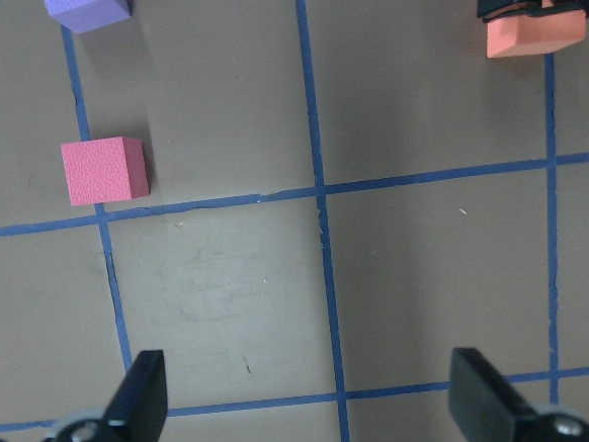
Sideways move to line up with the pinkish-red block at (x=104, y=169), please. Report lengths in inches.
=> 7.0in left.
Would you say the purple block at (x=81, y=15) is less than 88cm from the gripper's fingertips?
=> Yes.
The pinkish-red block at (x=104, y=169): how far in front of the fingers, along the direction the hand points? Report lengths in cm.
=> 29.9cm.
